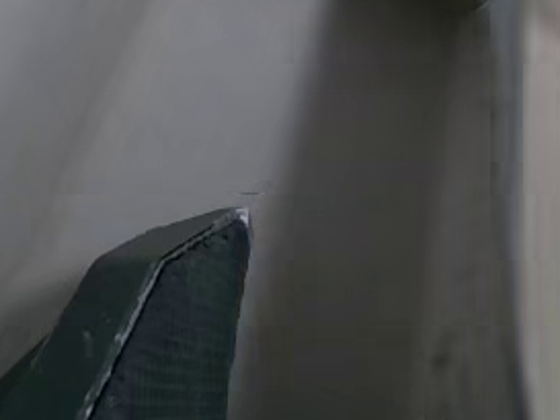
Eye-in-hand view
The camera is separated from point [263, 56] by 5.7 inches.
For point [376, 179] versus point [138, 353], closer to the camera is point [138, 353].
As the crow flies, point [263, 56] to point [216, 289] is 2.4 inches.
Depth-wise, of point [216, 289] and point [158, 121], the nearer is point [216, 289].
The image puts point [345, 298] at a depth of 4.8 inches.
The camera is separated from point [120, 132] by 5.1 inches.
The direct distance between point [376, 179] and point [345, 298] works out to 0.9 inches.
